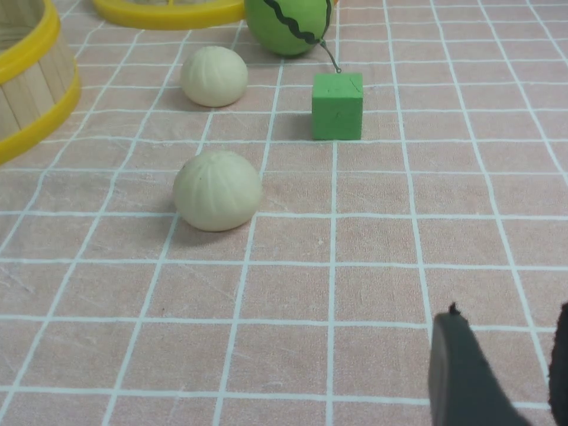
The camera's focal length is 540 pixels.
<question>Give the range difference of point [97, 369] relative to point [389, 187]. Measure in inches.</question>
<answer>about -3.5 inches</answer>
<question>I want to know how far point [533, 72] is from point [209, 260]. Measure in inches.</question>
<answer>about 12.8 inches</answer>
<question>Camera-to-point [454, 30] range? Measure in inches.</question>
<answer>about 20.7 inches</answer>
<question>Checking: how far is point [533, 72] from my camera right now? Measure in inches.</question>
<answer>about 17.8 inches</answer>
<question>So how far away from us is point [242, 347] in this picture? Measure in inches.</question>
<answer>about 10.6 inches</answer>
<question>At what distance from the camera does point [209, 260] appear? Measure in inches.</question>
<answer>about 12.4 inches</answer>
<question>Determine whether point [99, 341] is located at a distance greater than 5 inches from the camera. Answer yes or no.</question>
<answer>yes</answer>
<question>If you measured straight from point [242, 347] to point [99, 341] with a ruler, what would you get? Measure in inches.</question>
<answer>about 2.9 inches</answer>
